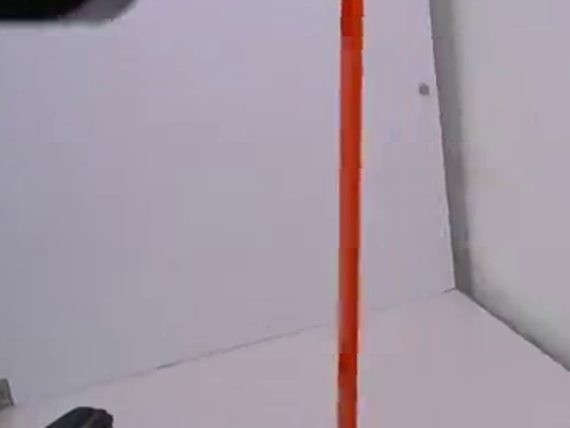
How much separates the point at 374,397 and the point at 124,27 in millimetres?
510

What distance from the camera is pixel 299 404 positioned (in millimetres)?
732

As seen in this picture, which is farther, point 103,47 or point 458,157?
point 458,157

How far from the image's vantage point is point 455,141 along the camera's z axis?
0.906 metres

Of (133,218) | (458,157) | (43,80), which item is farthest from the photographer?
(458,157)

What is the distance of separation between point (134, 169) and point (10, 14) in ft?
1.934

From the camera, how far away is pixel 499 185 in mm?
818

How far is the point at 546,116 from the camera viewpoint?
693mm

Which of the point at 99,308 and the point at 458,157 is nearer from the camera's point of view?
the point at 99,308

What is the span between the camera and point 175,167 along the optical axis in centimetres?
81.7

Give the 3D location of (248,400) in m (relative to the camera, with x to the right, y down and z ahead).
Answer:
(-0.041, 0.215, 0.759)

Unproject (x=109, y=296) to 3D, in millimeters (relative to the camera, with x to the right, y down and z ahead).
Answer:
(-216, 103, 835)

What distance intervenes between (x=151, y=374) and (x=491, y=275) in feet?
1.562

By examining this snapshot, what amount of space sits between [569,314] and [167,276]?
49.2cm

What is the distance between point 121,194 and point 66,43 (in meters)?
0.183

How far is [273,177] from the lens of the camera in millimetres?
849

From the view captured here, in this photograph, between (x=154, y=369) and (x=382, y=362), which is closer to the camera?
(x=382, y=362)

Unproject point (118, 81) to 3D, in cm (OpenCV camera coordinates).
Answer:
(-19.4, -15.5, 78.0)

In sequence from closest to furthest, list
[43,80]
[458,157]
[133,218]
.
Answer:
[43,80] → [133,218] → [458,157]

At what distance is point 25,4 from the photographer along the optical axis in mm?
222

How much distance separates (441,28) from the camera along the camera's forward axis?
867 mm

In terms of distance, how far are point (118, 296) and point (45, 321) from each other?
0.292 ft

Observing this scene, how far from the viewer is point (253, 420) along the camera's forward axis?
0.716m
